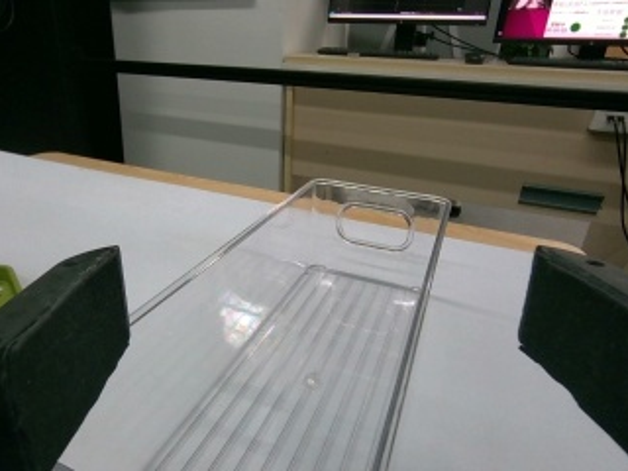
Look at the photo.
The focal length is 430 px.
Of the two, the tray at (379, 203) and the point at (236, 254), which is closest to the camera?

Should be the point at (236, 254).

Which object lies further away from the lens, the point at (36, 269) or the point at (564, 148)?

The point at (564, 148), by depth.

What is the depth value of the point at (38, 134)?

About 145.2 cm.

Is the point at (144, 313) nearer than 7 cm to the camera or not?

no

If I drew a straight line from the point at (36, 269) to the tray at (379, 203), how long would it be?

Straight line: 26.4 cm.

